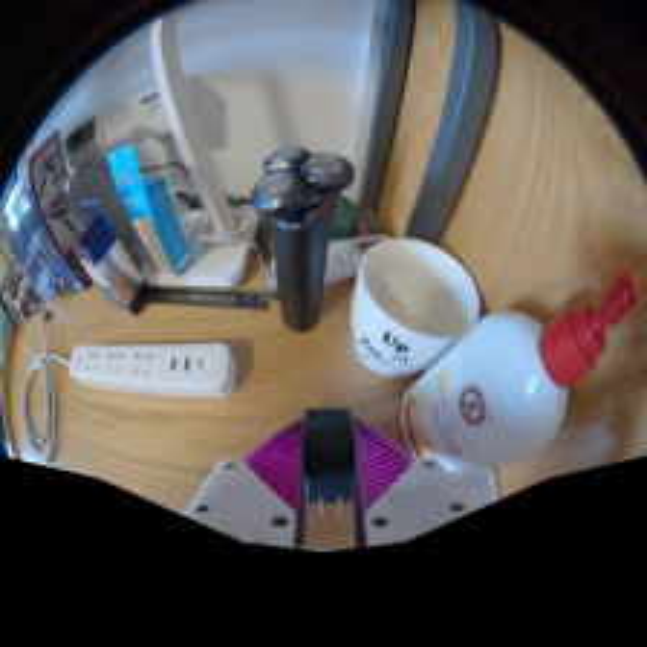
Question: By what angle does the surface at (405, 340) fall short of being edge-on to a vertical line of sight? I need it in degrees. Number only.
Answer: 4

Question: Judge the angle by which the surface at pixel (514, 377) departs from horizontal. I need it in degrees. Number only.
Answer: 75

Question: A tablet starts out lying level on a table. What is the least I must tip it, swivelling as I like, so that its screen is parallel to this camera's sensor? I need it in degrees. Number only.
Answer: 32

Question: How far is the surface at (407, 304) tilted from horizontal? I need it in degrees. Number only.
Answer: 32

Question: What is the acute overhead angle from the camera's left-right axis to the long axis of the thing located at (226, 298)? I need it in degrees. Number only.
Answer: 3

